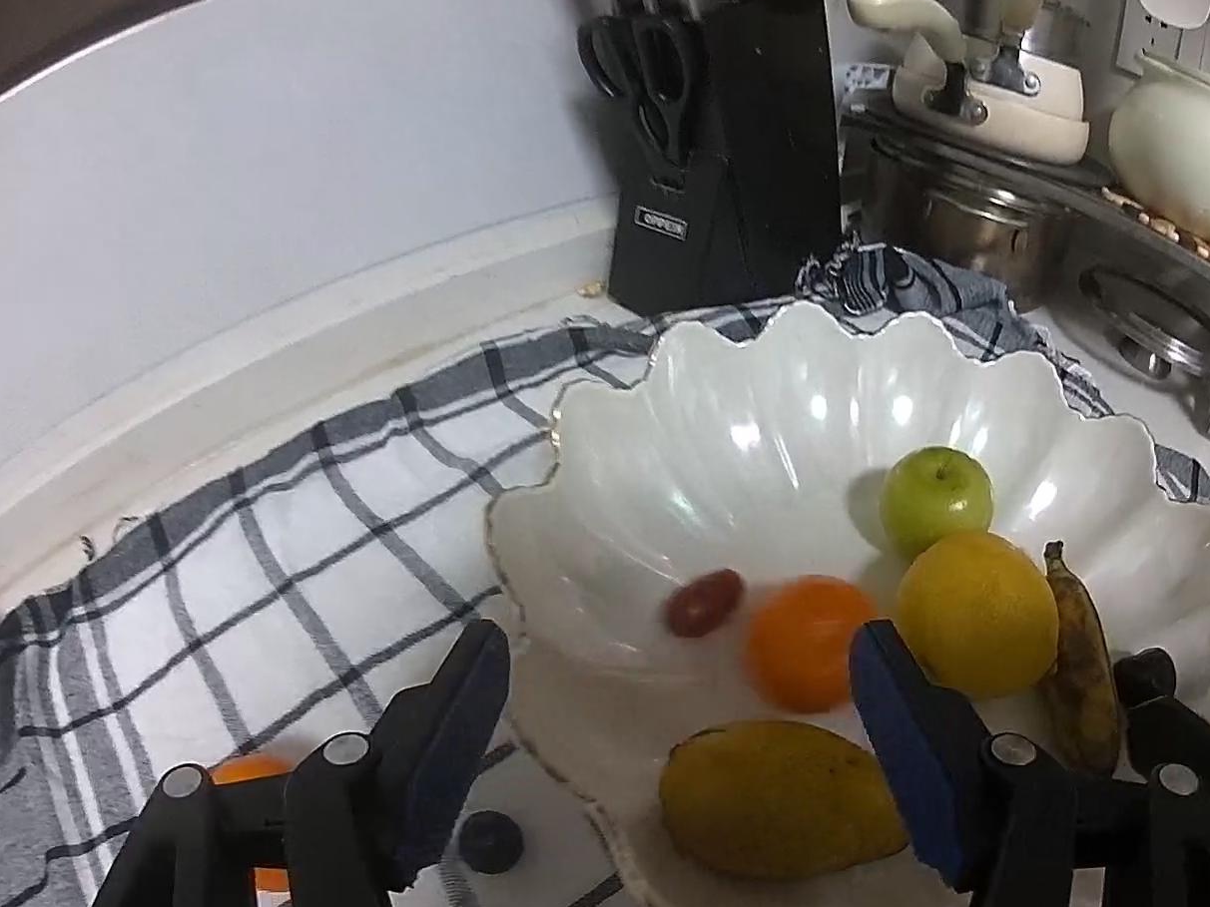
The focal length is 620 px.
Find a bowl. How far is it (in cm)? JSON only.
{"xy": [787, 402], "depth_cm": 27.6}
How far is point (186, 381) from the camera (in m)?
0.261
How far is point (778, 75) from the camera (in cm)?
29.2
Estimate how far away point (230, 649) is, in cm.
20.3
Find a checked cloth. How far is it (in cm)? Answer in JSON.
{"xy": [218, 592], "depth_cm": 22.2}
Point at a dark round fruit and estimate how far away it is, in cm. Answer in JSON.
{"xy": [489, 838], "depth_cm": 15.7}
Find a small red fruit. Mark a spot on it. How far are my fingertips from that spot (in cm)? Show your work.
Where the fingertips would meet: pixel (678, 630), depth ≈ 13.1 cm
Small red fruit: pixel (707, 602), depth ≈ 21.3 cm
Forward = object depth - fingertip depth = 21.3 - 13.1 = 8.2 cm
Right of the fingertips ≈ 1.0 cm
Down from the fingertips ≈ 1.1 cm
Total distance = √(forward² + right² + down²) = √(8.2² + 1.0² + 1.1²) = 8.3 cm
